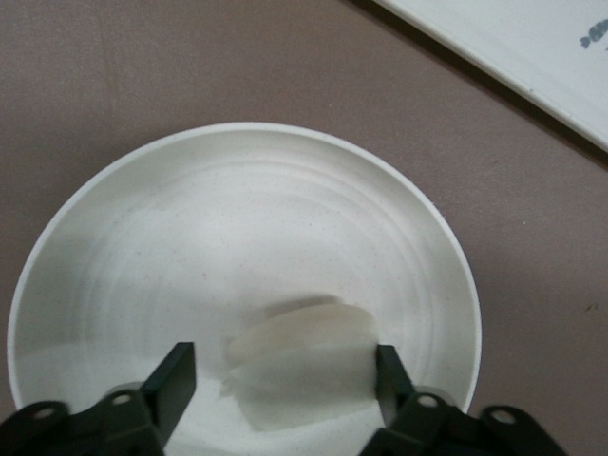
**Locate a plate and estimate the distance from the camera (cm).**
(237, 218), 16.6 centimetres

